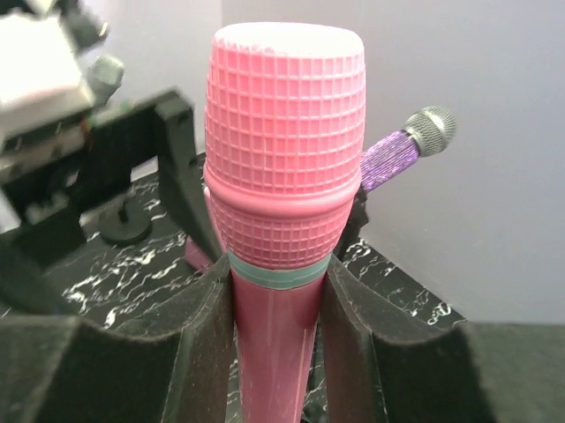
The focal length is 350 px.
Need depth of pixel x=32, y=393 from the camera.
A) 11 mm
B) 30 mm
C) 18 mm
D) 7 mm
B) 30 mm

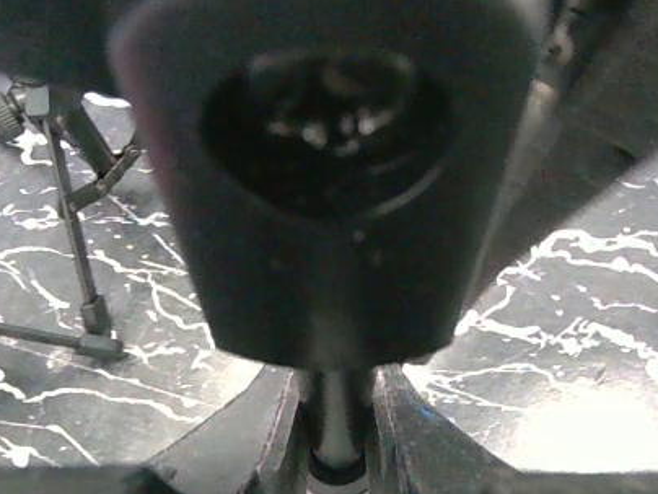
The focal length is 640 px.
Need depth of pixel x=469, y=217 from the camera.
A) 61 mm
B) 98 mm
A) 61 mm

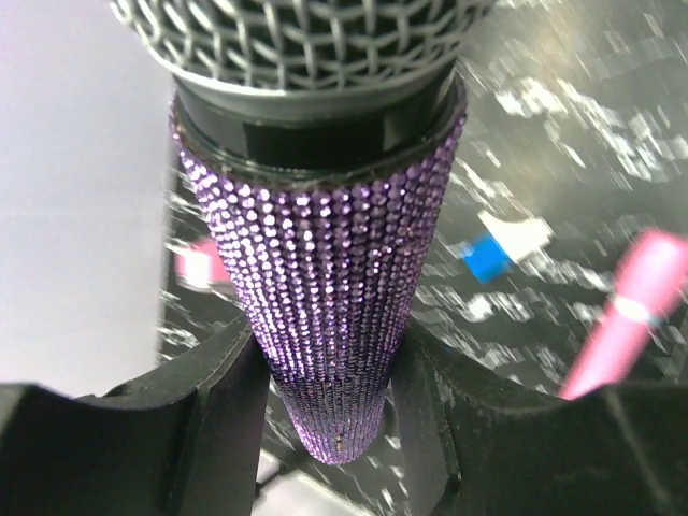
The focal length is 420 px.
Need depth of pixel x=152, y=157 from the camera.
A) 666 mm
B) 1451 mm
A) 666 mm

